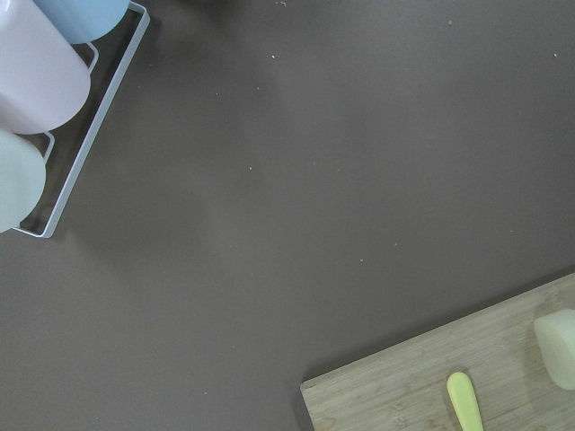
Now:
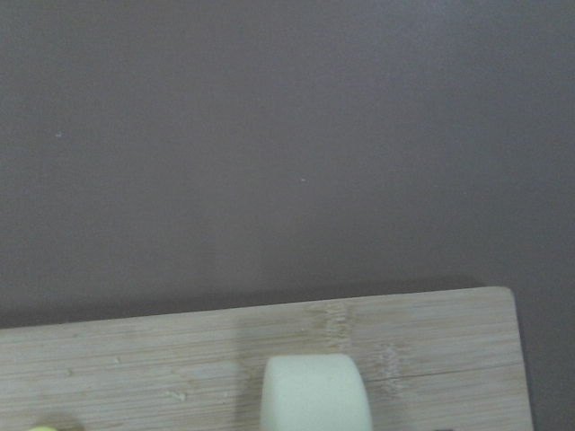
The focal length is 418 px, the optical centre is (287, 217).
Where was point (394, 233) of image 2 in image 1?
[561, 243]
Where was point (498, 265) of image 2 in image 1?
out of view
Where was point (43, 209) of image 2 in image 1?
[401, 280]
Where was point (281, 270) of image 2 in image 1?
[515, 277]
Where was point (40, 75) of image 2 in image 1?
[375, 216]
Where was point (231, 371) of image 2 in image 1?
[517, 329]
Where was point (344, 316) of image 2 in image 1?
[557, 291]
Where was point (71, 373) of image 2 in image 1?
[453, 349]
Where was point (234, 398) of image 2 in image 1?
[522, 340]
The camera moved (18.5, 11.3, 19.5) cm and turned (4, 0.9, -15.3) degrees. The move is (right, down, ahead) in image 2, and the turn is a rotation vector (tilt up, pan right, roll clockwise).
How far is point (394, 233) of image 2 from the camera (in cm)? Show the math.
In image 1: (561, 243)
Lens distortion: small
With the camera's turn undone = (561, 243) rotated by (-4, -0.9, 15.3) degrees = (535, 343)
Disparity in x = 535 - 394 = 141 px
Pixels from centre = 535 - 287 = 248 px
Depth = (focal length · move right - pixels from centre · move ahead) / disparity = (418 · 18.5 - 248 · 19.5) / 141 = (7733 - 4836) / 141 = 2897 / 141 = 20.5 cm
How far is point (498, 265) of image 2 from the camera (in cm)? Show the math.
In image 1: out of view, so can't triangulate
Depth by eye ≈ 20.9 cm
